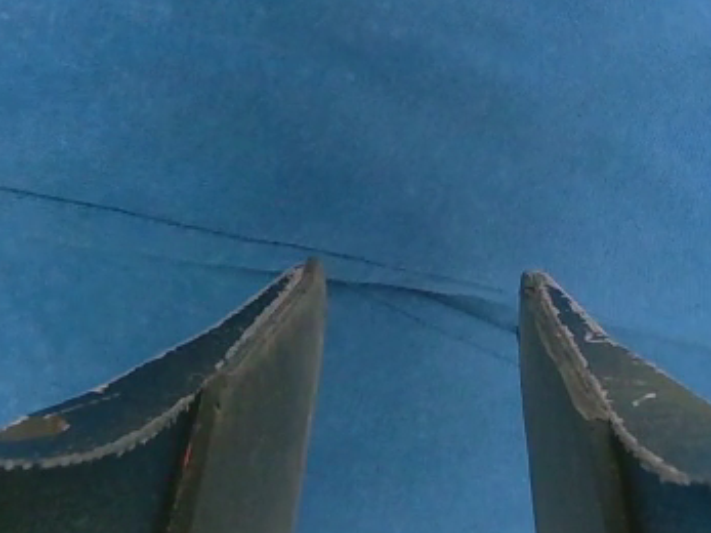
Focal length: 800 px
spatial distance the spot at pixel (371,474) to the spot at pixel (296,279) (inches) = 5
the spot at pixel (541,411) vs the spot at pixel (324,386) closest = spot at pixel (541,411)
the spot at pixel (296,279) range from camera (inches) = 5
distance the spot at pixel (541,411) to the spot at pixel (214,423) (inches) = 2
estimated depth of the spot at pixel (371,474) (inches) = 9
